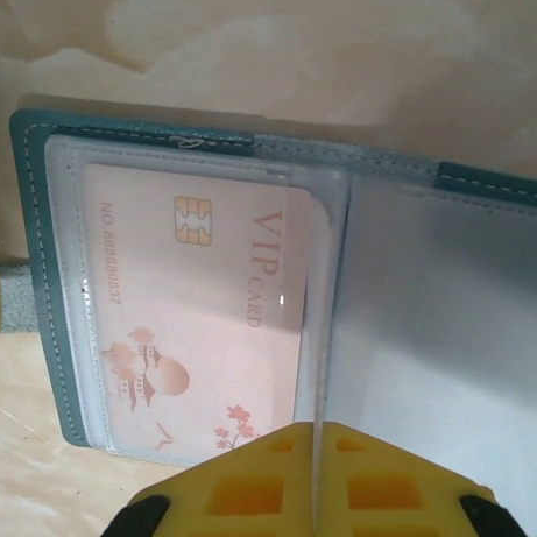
1. how wide would u say the card @ column 198, row 260 is
[centimetres] No need to be exact. Tell me briefly.
6 centimetres
2. How far back from the lens is the card @ column 198, row 260, in centimetres? No need to be exact. Tell me briefly.
Somewhere near 11 centimetres.
